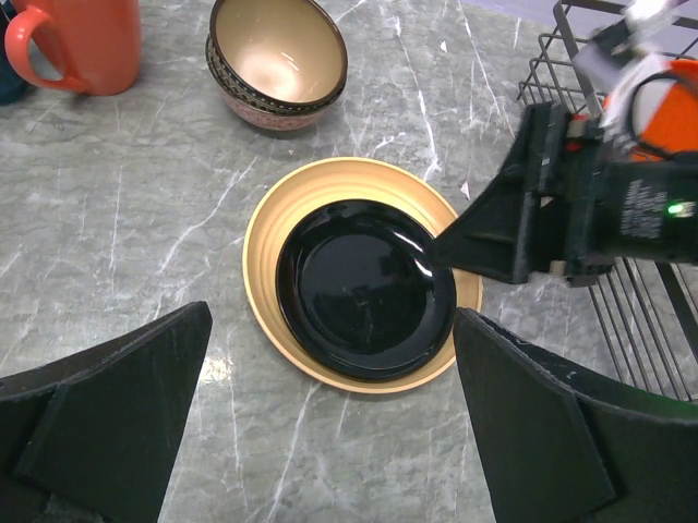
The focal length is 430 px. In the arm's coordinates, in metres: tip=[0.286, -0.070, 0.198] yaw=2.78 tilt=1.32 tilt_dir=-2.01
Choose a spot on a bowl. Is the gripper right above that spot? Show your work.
Bowl: pixel (279, 49)
Where the gripper would land: (265, 388)
Gap right in the image ≈ -0.021 m (as if seen from straight overhead; perspective puts the point's pixel right of the landing spot)
Gap up in the image ≈ 0.286 m
Image right, in the arm's axes = (cos(yaw), sin(yaw)) = (cos(2.78), sin(2.78)) = (-0.935, 0.354)
Image up, in the arm's axes = (-sin(yaw), cos(yaw)) = (-0.354, -0.935)
Move = gap right × image right + gap up × image up = -0.021 × (-0.935, 0.354) + 0.286 × (-0.354, -0.935) = (-0.082, -0.275) m
Target = tip + move = (0.286, -0.070) + (-0.082, -0.275) = (0.204, -0.345) m
Distance to move = √((-0.082)² + (-0.275)²) = 0.287 m
Lined up (within 0.02 m)? 0.287 ≥ 0.02, so no
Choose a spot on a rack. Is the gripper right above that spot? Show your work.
Rack: pixel (646, 302)
Where the gripper would land: (265, 388)
Gap right in the image ≈ 0.390 m
Gap up in the image ≈ 0.109 m
Image right, in the arm's axes = (cos(yaw), sin(yaw)) = (cos(2.78), sin(2.78)) = (-0.935, 0.354)
Image up, in the arm's axes = (-sin(yaw), cos(yaw)) = (-0.354, -0.935)
Move = gap right × image right + gap up × image up = 0.390 × (-0.935, 0.354) + 0.109 × (-0.354, -0.935) = (-0.403, 0.036) m
Target = tip + move = (0.286, -0.070) + (-0.403, 0.036) = (-0.117, -0.034) m
Distance to move = √((-0.403)² + 0.036²) = 0.405 m
Lined up (within 0.02 m)? 0.405 ≥ 0.02, so no
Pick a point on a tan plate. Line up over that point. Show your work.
Tan plate: pixel (319, 184)
Where the gripper would land: (265, 388)
Gap right in the image ≈ 0.027 m
Gap up in the image ≈ 0.168 m
Image right, in the arm's axes = (cos(yaw), sin(yaw)) = (cos(2.78), sin(2.78)) = (-0.935, 0.354)
Image up, in the arm's axes = (-sin(yaw), cos(yaw)) = (-0.354, -0.935)
Move = gap right × image right + gap up × image up = 0.027 × (-0.935, 0.354) + 0.168 × (-0.354, -0.935) = (-0.085, -0.148) m
Target = tip + move = (0.286, -0.070) + (-0.085, -0.148) = (0.201, -0.218) m
Distance to move = √((-0.085)² + (-0.148)²) = 0.171 m
Lined up already (within 0.02 m)? 0.171 ≥ 0.02, so no
